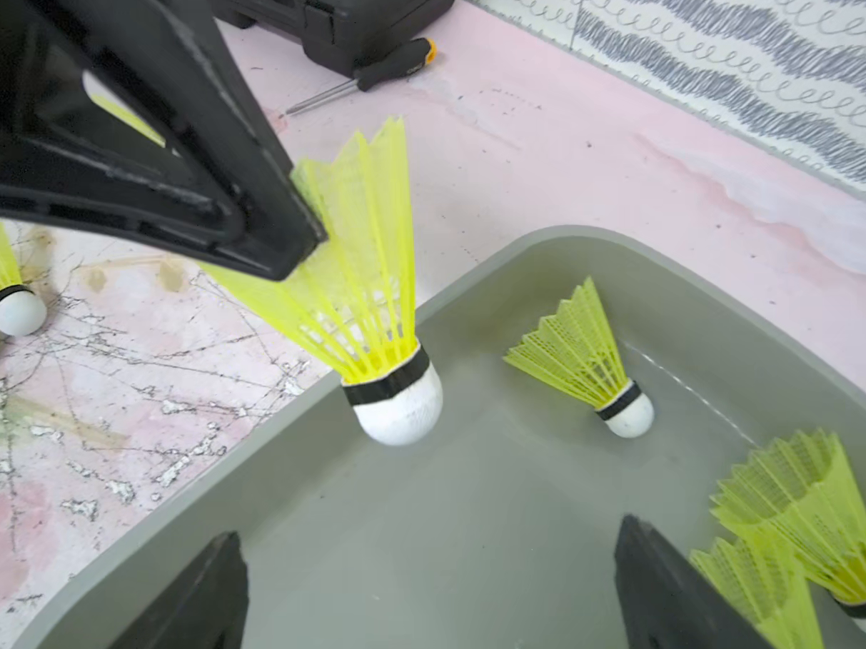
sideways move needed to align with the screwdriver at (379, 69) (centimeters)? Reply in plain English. Centering the tool tip on the screwdriver at (379, 69) calls for a sideways translation of 5 cm to the left.
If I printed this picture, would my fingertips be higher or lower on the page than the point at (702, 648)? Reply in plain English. In the picture, the fingertips appear higher than the point at (702, 648).
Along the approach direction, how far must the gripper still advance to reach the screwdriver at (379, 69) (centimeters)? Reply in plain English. Along where the gripper points, the separation between its tips and the screwdriver at (379, 69) is 43 cm.
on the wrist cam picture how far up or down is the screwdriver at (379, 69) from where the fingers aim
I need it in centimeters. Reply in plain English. In the gripper frame, the vertical correction needed to align with the screwdriver at (379, 69) is 5 cm up.
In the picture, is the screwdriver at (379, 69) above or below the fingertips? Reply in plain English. The screwdriver at (379, 69) appears above the fingertips in the picture.
